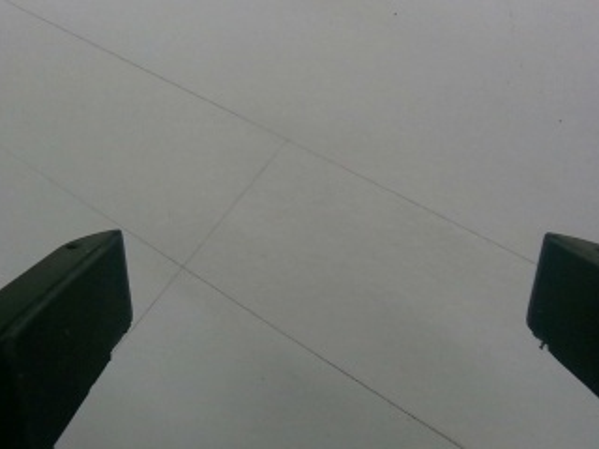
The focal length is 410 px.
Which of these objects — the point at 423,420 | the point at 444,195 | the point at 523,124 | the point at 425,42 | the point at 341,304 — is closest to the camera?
the point at 423,420

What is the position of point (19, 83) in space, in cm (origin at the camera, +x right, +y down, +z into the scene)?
(-17.9, -9.1, 25.4)

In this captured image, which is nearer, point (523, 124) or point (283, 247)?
point (283, 247)

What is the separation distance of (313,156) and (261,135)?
34 mm

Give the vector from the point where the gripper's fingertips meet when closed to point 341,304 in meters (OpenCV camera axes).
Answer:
(0.014, 0.031, 0.079)

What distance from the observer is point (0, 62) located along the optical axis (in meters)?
0.26

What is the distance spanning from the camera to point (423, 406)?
172 mm

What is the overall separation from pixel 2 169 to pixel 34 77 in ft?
0.23

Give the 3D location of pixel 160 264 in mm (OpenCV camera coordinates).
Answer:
(-69, 20, 199)

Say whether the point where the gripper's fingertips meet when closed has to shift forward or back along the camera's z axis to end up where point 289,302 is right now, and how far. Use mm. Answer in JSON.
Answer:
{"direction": "forward", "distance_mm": 79}

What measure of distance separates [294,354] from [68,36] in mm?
262

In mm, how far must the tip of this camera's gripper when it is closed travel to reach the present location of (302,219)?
99

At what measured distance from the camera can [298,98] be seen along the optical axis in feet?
0.82

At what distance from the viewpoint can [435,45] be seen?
0.27 meters

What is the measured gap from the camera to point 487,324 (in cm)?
18.7

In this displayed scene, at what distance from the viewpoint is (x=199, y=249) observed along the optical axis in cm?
20.3

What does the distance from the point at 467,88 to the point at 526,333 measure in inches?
5.88

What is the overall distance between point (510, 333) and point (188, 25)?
272mm

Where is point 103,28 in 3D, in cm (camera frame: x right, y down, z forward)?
(-13.6, -13.6, 27.8)

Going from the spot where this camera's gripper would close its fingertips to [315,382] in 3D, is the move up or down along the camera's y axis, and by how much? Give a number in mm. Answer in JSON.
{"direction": "down", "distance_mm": 62}

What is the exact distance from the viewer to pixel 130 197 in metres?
0.22

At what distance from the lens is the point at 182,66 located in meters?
0.26

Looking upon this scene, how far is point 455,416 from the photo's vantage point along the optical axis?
6.71 inches

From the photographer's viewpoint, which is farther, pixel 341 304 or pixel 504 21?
pixel 504 21

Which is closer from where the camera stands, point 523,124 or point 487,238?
point 487,238

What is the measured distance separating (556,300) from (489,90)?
0.20 metres

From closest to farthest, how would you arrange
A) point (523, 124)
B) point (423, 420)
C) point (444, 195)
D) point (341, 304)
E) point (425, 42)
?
point (423, 420)
point (341, 304)
point (444, 195)
point (523, 124)
point (425, 42)
